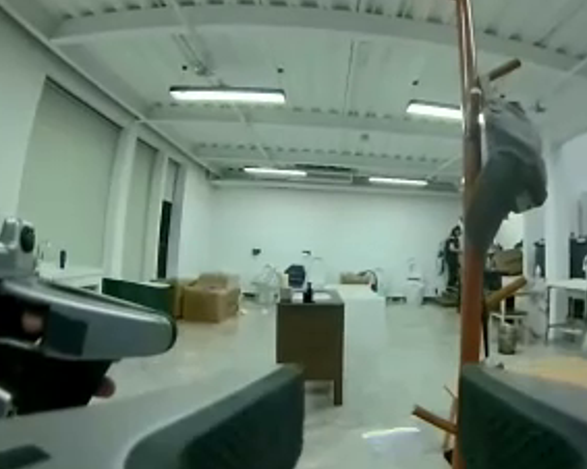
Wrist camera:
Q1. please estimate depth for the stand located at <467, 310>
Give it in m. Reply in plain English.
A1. The stand located at <467, 310> has a depth from the camera of 0.429 m.

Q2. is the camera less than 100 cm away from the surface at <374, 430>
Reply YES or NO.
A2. NO

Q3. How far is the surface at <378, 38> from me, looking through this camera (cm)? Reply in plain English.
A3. The surface at <378, 38> sits 199.8 cm from the camera.

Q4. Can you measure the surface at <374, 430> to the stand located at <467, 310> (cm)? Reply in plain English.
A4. Measured in 3D, the distance from the surface at <374, 430> to the stand located at <467, 310> is 174.6 cm.

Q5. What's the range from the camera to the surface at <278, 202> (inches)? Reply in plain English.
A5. Measured from the camera, the surface at <278, 202> is 196.1 in away.

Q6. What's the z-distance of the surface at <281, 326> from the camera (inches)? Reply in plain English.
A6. Along the camera's viewing axis, the surface at <281, 326> is 85.1 in out.

